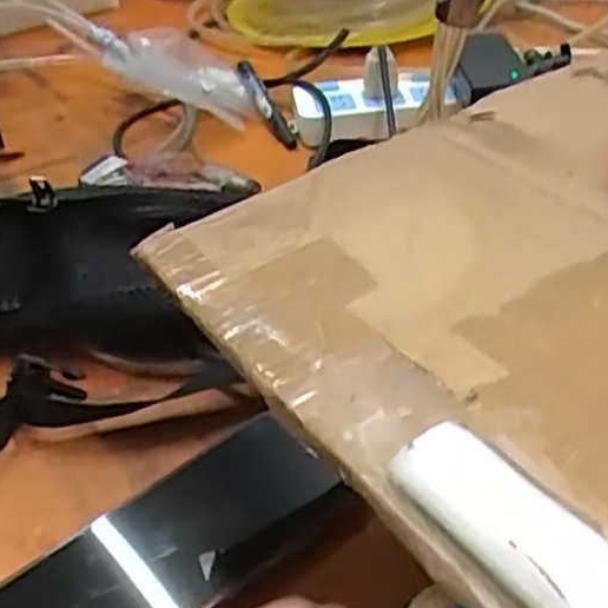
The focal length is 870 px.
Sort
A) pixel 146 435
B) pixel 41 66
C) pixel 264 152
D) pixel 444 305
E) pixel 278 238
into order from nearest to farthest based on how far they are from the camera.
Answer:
pixel 444 305
pixel 278 238
pixel 146 435
pixel 264 152
pixel 41 66

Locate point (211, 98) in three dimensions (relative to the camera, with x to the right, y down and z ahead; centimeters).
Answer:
(-8.1, -18.0, 76.1)

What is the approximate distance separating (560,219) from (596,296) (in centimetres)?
5.7

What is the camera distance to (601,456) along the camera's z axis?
0.240 metres

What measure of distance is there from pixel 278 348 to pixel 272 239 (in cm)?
7.0

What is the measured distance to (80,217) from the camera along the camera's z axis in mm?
506

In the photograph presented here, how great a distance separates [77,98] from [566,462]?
0.770 metres

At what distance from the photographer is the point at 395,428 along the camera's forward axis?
0.839 ft

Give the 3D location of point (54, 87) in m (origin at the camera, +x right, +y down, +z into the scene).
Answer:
(-0.258, -0.225, 0.908)

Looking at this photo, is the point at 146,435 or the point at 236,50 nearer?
the point at 146,435

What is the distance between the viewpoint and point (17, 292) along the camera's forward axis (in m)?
0.517

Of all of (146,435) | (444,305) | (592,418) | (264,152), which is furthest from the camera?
(264,152)

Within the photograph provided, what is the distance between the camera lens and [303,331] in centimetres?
31.0

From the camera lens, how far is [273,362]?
30.1 cm

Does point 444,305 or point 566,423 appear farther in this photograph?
point 444,305

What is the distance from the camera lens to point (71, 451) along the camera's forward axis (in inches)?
18.65

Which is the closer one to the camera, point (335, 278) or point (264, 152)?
point (335, 278)

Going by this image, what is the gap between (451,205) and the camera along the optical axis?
36.3 centimetres

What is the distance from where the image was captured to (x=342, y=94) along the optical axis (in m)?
0.736

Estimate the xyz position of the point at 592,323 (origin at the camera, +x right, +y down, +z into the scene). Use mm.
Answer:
(98, 7, 290)

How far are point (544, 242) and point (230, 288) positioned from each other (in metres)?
0.125

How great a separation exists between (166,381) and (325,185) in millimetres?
171

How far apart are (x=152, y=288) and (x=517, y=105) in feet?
0.749
